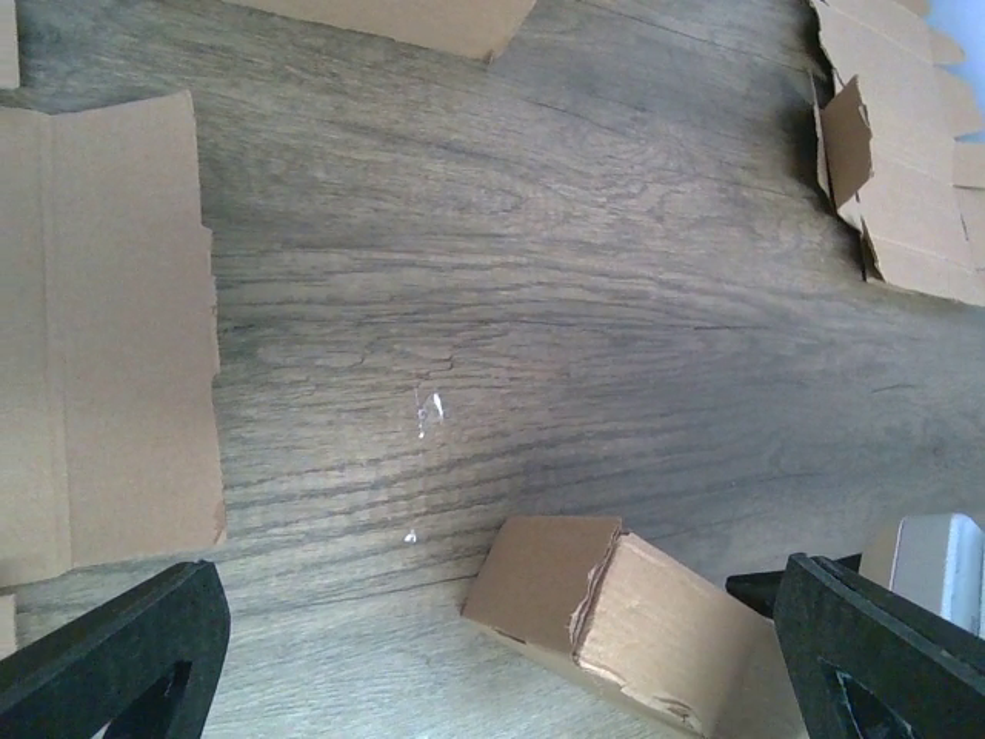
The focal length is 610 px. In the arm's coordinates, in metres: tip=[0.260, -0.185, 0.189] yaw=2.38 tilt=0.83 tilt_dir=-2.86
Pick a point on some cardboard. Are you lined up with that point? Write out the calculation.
Cardboard: pixel (111, 478)
Spot straight below the gripper: (295, 559)
Offset right in the picture ≈ -0.068 m
Offset up in the picture ≈ 0.029 m
Picture right, in the arm's axes = (cos(yaw), sin(yaw)) = (cos(2.38), sin(2.38)) = (-0.724, 0.690)
Picture up, in the arm's axes = (-sin(yaw), cos(yaw)) = (-0.690, -0.724)
Move = offset right × picture right + offset up × picture up = -0.068 × (-0.724, 0.690) + 0.029 × (-0.690, -0.724) = (0.029, -0.068) m
Target = tip + move = (0.260, -0.185) + (0.029, -0.068) = (0.289, -0.253) m
Distance to move = √(0.029² + (-0.068)²) = 0.074 m
Lined up (within 0.02 m)? 0.074 ≥ 0.02, so no
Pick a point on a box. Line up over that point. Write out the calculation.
Box: pixel (587, 599)
Spot straight below the gripper: (295, 559)
Offset right in the picture ≈ 0.083 m
Offset up in the picture ≈ -0.013 m
Picture right, in the arm's axes = (cos(yaw), sin(yaw)) = (cos(2.38), sin(2.38)) = (-0.724, 0.690)
Picture up, in the arm's axes = (-sin(yaw), cos(yaw)) = (-0.690, -0.724)
Move = offset right × picture right + offset up × picture up = 0.083 × (-0.724, 0.690) + (-0.013) × (-0.690, -0.724) = (-0.051, 0.067) m
Target = tip + move = (0.260, -0.185) + (-0.051, 0.067) = (0.209, -0.118) m
Distance to move = √((-0.051)² + 0.067²) = 0.084 m
Lined up to begin with (within 0.02 m)? 0.084 ≥ 0.02, so no
